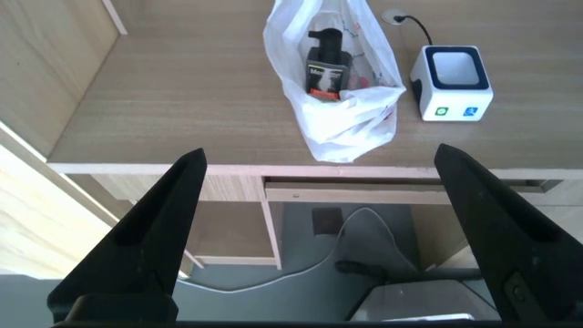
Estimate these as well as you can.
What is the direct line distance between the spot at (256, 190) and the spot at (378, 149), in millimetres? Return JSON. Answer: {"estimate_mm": 219}
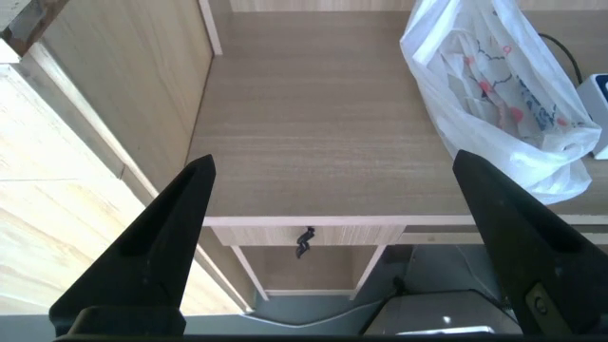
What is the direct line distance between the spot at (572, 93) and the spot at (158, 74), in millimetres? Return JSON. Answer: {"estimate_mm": 516}
